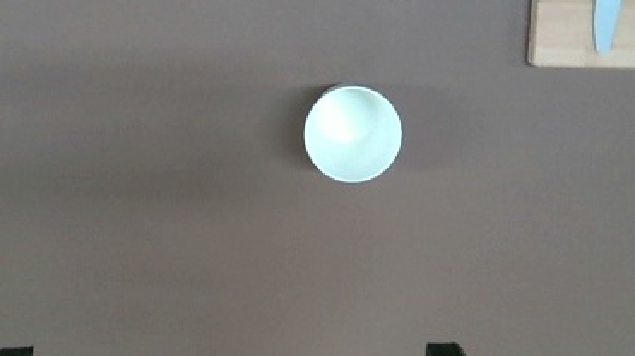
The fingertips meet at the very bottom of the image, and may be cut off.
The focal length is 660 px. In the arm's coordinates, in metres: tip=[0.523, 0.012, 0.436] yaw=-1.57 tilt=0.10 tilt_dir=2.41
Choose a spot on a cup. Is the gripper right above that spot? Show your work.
Cup: at (351, 127)
Where the gripper would land: (291, 86)
Offset right in the image: about 0.051 m
Offset up in the image: about -0.030 m
Image right, in the arm's axes = (cos(yaw), sin(yaw)) = (cos(-1.57), sin(-1.57)) = (0.001, -1.000)
Image up, in the arm's axes = (-sin(yaw), cos(yaw)) = (1.000, 0.001)
Move = offset right * image right + offset up * image up = 0.051 * (0.001, -1.000) + (-0.030) * (1.000, 0.001) = (-0.030, -0.051) m
New position = tip + move = (0.523, 0.012) + (-0.030, -0.051) = (0.493, -0.039) m
Distance to move = sqrt((-0.030)^2 + (-0.051)^2) = 0.059 m
Lined up (within 0.02 m)? 0.059 >= 0.02, so no
